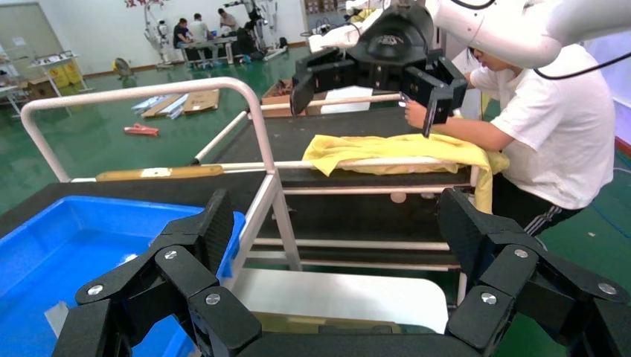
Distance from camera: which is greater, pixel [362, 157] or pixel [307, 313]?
pixel [362, 157]
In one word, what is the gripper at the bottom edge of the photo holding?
Nothing
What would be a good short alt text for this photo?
Wrist-camera view of a robot gripper near a metal-railed cart and a blue bin in a workshop.
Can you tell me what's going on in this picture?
In a workshop with a green floor, a person in a white shirt leans over a cart draped with a yellow cloth while robot arms and a blue bin are visible nearby.
